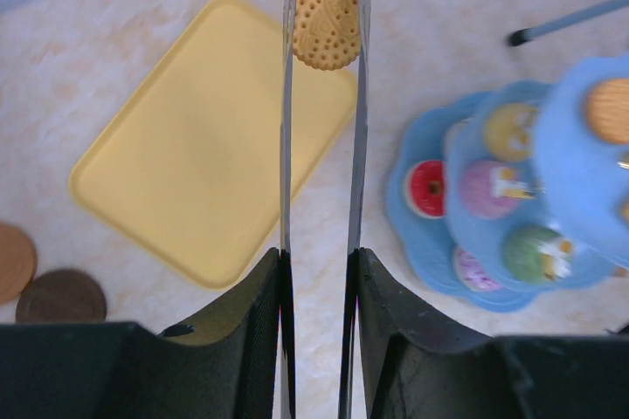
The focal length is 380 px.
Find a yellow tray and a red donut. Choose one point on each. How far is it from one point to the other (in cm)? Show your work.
Yellow tray: pixel (174, 176), depth ≈ 43.0 cm
Red donut: pixel (424, 181), depth ≈ 42.5 cm
Difference in the image plane ≈ 28.4 cm
Depth difference = 43.0 - 42.5 = 0.5 cm
Straight-line distance = sqrt(difference in the image plane^2 + depth difference^2) = sqrt(28.4^2 + 0.5^2) = 28.4 cm
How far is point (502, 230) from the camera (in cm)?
35.5
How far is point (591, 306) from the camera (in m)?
0.465
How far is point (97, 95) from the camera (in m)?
0.437
